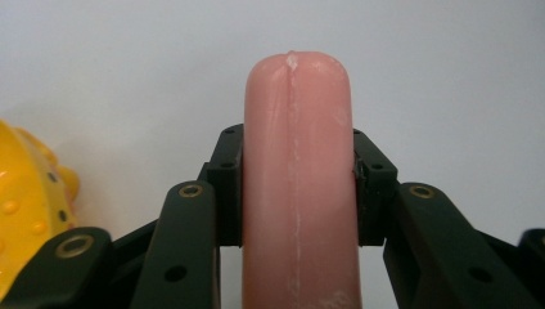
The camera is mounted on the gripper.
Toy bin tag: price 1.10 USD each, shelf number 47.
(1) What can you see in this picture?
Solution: A rounded pink object, a bumpy yellow object at the left, and black gripper parts against a pale surface.
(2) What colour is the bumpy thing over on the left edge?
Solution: Yellow
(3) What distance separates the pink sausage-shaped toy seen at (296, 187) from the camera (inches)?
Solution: 3
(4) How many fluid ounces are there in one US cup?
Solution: 8 fluid ounces
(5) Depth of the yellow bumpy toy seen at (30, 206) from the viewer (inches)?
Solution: 6
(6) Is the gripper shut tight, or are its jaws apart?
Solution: Its jaws are apart, with a long rounded object between them.
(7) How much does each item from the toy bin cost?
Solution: Each item costs 1.10 USD.
